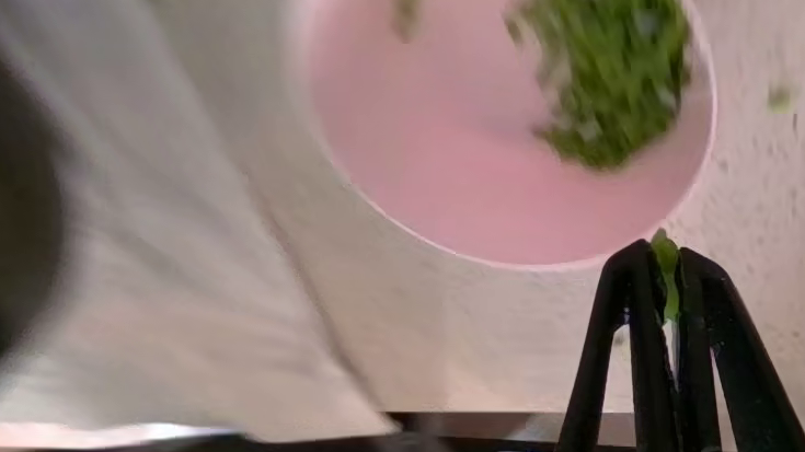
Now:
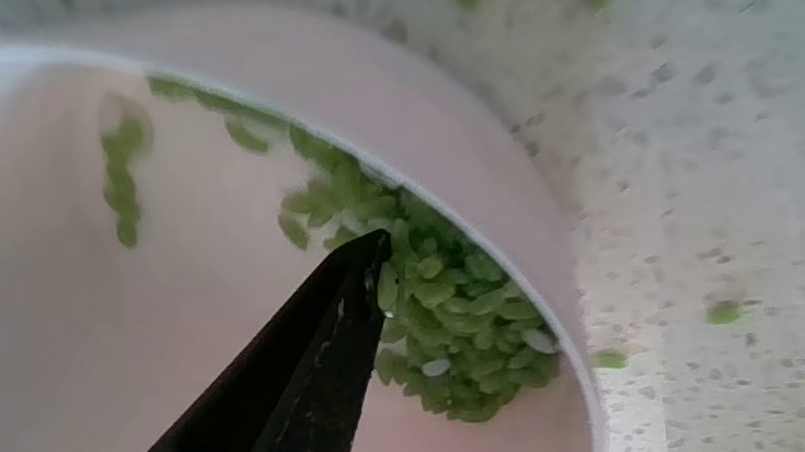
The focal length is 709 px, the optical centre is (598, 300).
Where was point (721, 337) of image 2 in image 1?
[776, 119]
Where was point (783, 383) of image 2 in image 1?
out of view
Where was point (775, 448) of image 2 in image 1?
out of view
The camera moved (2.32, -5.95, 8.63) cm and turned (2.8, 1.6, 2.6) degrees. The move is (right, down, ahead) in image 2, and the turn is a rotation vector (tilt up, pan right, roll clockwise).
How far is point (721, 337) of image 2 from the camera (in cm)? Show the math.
Match in image 1: (776, 119)
Lens distortion: small
With the camera's turn undone = (776, 119) rotated by (-2.8, -1.6, -2.6) degrees = (746, 149)
Shift in y = 149 − 337 = -188 px
Pixels from centre = 149 − 300 = -151 px
Depth = (focal length × move down − pixels from centre × move ahead) / shift = (709 × (-5.95) − (-151) × 8.63) / (-188) = (-4218.55 − (-1303.13)) / (-188) = -2915.42 / (-188) = 15.5 cm
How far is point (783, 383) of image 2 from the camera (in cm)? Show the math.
Match in image 1: out of view, so can't triangulate
Depth ≈ 15.9 cm
